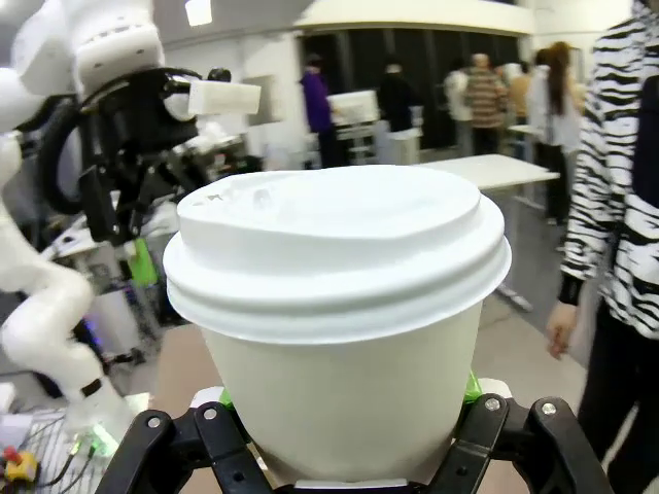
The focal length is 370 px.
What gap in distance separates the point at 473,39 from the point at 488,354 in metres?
6.90

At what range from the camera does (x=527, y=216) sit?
353.8 centimetres

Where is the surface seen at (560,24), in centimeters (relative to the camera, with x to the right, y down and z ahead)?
(463.1, -462.3, 544.9)

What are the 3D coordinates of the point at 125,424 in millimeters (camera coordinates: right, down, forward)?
(-463, 385, 698)

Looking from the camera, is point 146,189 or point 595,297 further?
point 595,297

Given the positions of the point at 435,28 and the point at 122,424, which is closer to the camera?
the point at 122,424

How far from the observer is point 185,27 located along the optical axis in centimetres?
420.8

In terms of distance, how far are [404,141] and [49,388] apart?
159.62 inches

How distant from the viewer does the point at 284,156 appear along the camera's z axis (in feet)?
20.08

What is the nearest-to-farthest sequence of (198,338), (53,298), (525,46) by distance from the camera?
(53,298) → (198,338) → (525,46)

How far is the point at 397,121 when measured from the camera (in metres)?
4.09

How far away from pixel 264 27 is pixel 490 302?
539.6 cm

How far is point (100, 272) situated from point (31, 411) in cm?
149.5

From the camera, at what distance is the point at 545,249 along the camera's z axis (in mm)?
2869

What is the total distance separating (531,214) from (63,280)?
157.31 inches

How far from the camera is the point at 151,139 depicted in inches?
10.62

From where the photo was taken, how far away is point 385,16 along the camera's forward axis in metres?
5.62

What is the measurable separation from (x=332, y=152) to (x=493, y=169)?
2551mm

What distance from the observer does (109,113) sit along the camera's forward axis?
9.67 inches

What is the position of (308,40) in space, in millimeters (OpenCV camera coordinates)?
(-370, -3673, 5720)

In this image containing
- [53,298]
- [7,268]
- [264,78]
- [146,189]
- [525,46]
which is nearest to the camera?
[146,189]

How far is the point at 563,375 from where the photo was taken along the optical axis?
64.14 inches

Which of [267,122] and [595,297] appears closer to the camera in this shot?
[595,297]
